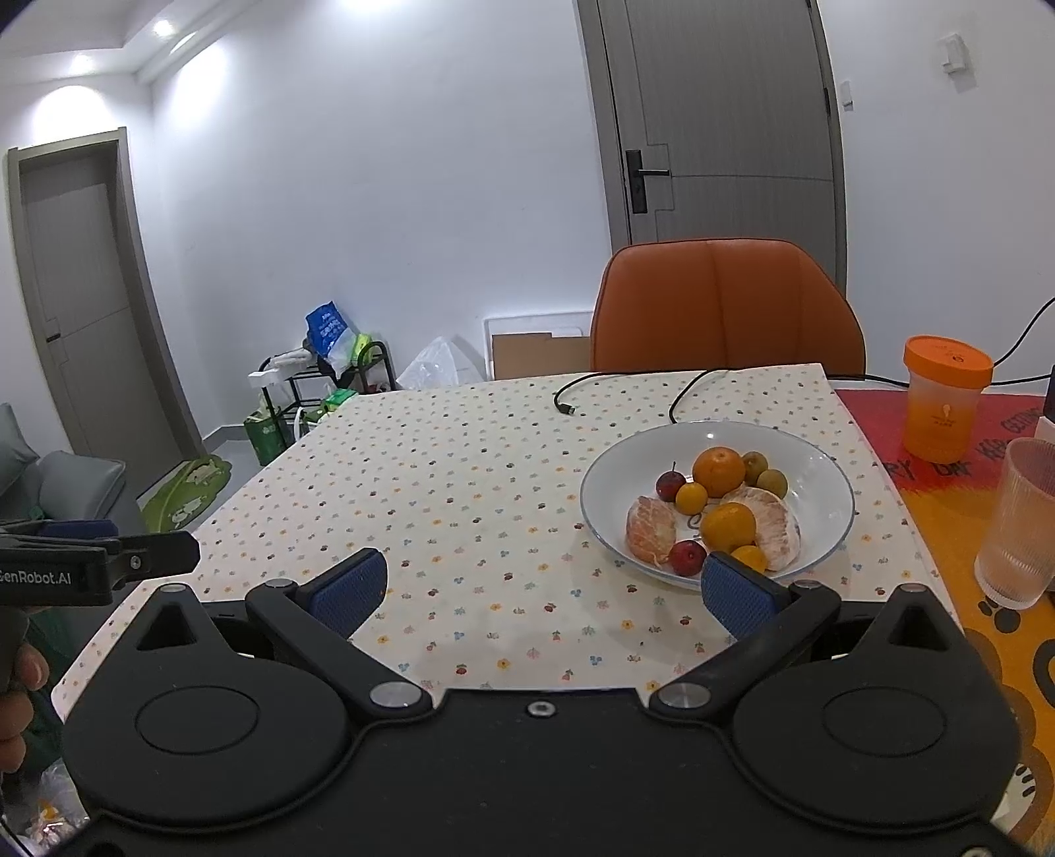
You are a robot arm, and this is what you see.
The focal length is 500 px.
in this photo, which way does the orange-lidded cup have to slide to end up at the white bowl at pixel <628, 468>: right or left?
Left
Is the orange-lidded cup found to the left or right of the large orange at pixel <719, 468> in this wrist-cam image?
Right
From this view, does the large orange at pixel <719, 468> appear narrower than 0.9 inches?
Nope
